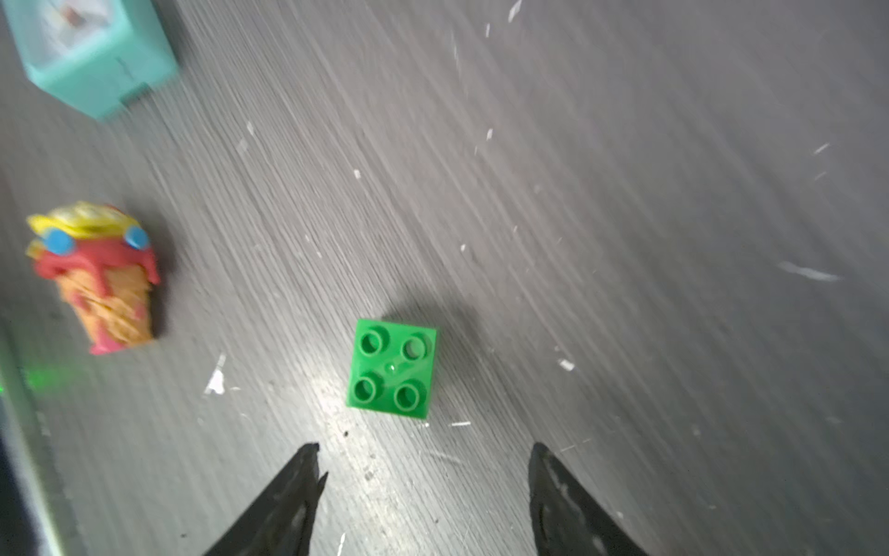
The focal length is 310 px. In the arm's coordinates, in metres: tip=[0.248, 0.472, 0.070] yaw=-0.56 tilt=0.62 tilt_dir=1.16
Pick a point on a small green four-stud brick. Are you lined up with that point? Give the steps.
Small green four-stud brick: pixel (391, 369)
Spot straight below the gripper: (442, 411)
Offset right in the image ≈ -0.017 m
Offset up in the image ≈ 0.023 m
Image right, in the arm's axes = (cos(yaw), sin(yaw)) = (cos(-0.56), sin(-0.56)) = (0.847, -0.531)
Image up, in the arm's axes = (-sin(yaw), cos(yaw)) = (0.531, 0.847)
Move = offset right × image right + offset up × image up = -0.017 × (0.847, -0.531) + 0.023 × (0.531, 0.847) = (-0.002, 0.029) m
Goal = tip + move = (0.248, 0.472) + (-0.002, 0.029) = (0.246, 0.501) m
Distance to move = √((-0.002)² + 0.029²) = 0.029 m
Lined up (within 0.02 m)? 0.029 ≥ 0.02, so no
